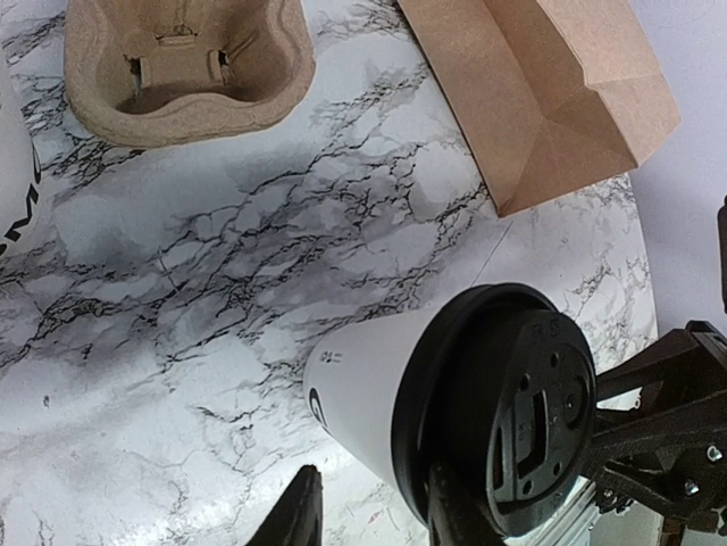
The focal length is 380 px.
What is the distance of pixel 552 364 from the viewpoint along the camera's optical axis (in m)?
0.103

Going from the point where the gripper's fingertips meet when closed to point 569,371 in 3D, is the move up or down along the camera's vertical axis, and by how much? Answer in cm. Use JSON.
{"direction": "up", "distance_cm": 2.5}

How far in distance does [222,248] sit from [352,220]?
7.5 centimetres

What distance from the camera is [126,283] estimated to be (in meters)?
0.151

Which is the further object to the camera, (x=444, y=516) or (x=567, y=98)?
(x=567, y=98)

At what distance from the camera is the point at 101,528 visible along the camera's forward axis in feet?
0.417

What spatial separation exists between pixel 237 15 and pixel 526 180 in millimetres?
215

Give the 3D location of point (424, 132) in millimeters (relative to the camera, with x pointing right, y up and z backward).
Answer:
(37, 102, -250)

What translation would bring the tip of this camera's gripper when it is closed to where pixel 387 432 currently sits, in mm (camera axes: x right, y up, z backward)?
(4, 11, -8)

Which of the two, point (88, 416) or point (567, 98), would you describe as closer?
point (88, 416)

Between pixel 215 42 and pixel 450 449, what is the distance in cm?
21.0

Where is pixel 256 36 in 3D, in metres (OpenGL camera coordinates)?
(-0.053, 0.112, -0.147)

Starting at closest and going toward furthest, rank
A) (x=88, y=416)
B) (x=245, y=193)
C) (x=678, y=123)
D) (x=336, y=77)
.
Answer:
(x=88, y=416)
(x=245, y=193)
(x=336, y=77)
(x=678, y=123)

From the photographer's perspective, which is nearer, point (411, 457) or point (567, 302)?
point (411, 457)

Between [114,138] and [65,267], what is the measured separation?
68mm

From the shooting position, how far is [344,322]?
0.679 feet

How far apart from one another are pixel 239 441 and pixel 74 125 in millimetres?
177

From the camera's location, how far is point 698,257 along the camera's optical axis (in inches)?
17.51

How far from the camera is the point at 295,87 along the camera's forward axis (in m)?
0.144

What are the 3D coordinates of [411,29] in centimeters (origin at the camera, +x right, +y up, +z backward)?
(3.2, 19.8, -25.7)

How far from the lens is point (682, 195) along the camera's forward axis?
44.5 centimetres

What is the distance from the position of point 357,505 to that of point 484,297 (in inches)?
6.38

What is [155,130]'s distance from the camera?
4.53 inches

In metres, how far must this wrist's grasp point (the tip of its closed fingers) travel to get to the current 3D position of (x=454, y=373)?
0.036

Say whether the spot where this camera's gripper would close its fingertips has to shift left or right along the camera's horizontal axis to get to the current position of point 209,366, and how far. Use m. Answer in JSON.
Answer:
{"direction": "left", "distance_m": 0.077}

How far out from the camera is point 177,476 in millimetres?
152

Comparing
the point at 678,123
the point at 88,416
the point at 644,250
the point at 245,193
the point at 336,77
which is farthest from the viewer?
the point at 644,250
